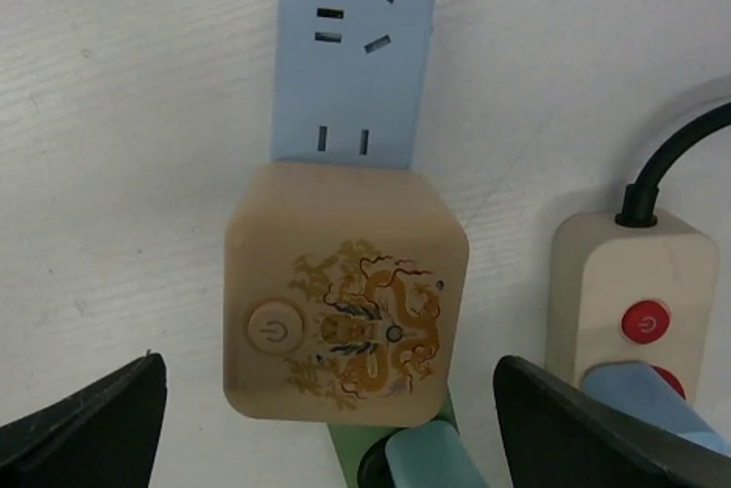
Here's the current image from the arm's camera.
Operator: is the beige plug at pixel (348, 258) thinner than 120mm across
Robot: Yep.
